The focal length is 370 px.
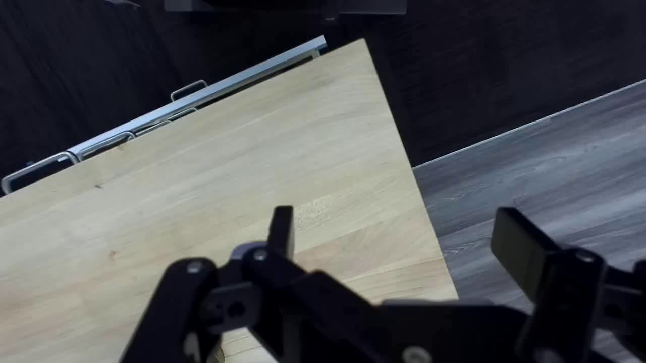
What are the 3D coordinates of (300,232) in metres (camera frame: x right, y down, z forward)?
(-0.023, 0.046, 0.340)

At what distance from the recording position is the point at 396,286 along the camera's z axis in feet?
1.160

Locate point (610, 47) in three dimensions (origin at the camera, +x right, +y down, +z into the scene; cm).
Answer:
(89.8, -42.6, 116.9)

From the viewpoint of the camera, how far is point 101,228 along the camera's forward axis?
0.344 meters

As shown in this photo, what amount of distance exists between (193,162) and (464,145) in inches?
44.05

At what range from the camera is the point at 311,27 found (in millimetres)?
1176

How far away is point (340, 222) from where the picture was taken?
337 millimetres

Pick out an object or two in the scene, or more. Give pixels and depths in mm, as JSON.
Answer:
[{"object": "table", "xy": [302, 151], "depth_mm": 319}]

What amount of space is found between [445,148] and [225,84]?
2.481ft

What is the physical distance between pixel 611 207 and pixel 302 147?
1.428 metres

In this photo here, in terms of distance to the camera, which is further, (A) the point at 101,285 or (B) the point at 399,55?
(B) the point at 399,55

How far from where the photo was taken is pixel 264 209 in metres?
0.335

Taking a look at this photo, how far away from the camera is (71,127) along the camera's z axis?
1.287 meters

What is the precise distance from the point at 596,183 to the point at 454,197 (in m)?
0.481

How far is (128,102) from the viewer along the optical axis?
1.255 m

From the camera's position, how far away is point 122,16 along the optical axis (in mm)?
1176
